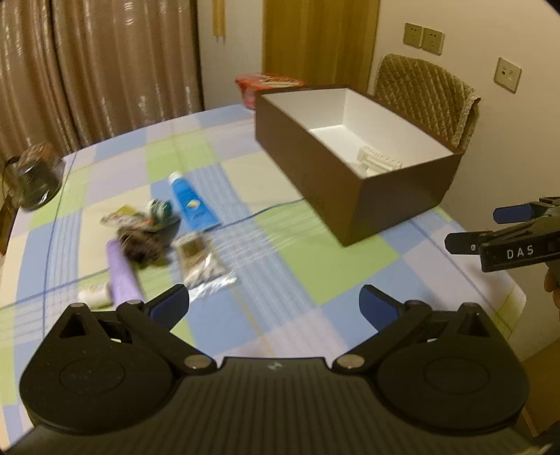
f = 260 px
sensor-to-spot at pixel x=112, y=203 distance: 0.402 meters
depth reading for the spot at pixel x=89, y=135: 1.166 meters
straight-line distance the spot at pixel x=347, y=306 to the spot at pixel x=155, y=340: 0.256 meters
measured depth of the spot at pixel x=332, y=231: 0.360 meters
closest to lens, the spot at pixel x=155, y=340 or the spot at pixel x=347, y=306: the spot at pixel x=155, y=340
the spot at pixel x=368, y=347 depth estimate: 0.066 meters
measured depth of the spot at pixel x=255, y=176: 0.457 meters
